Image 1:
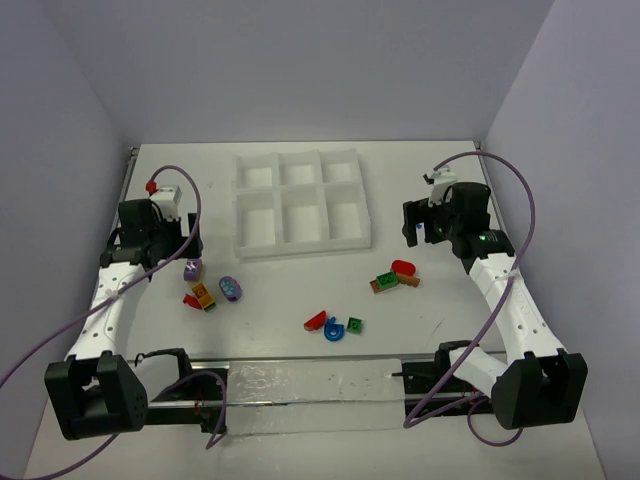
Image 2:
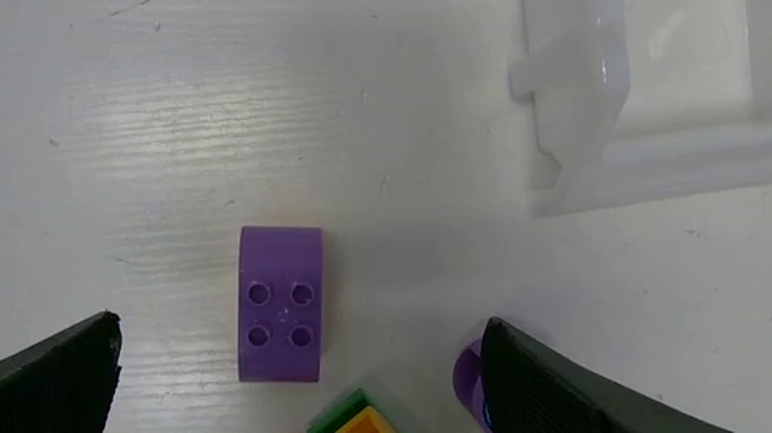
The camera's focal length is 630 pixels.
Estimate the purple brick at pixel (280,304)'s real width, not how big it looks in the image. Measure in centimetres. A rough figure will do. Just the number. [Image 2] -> 3
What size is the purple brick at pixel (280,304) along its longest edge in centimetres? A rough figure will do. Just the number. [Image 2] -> 6
